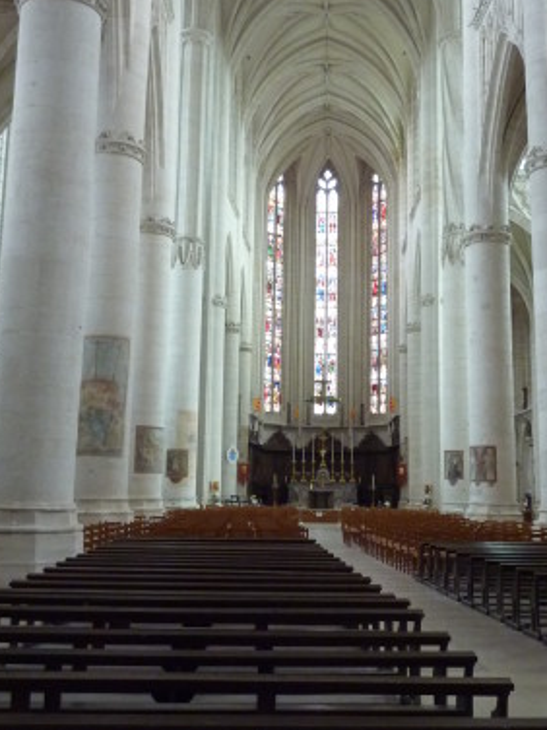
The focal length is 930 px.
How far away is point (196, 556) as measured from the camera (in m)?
9.59

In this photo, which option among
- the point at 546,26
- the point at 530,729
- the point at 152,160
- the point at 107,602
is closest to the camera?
the point at 530,729

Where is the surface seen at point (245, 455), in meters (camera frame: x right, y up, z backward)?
(-1.49, -4.81, -50.04)

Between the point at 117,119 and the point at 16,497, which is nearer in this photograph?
the point at 16,497

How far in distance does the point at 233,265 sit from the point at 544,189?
28.1m

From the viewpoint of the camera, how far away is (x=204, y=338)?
37.1 m

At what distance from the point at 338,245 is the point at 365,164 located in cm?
591

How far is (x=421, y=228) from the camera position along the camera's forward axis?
39480mm

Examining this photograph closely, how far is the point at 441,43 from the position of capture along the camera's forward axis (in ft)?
109

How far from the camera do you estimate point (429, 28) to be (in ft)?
126

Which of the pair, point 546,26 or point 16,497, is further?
point 546,26

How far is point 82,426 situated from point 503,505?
1252cm

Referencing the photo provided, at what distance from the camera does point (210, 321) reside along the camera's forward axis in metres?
37.9

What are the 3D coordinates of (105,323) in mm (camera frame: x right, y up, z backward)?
(-3084, 775, -17128)

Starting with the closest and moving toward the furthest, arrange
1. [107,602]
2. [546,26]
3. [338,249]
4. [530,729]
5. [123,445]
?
[530,729] < [107,602] < [123,445] < [546,26] < [338,249]

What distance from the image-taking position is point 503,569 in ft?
33.0

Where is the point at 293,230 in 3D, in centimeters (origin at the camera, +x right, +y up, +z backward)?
(140, 925, -6312)

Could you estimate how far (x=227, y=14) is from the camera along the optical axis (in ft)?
129

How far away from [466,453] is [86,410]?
58.4ft

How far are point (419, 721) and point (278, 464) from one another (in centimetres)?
5454

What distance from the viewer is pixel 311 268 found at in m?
62.9

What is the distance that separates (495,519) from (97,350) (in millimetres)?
11934

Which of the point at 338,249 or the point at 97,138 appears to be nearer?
the point at 97,138
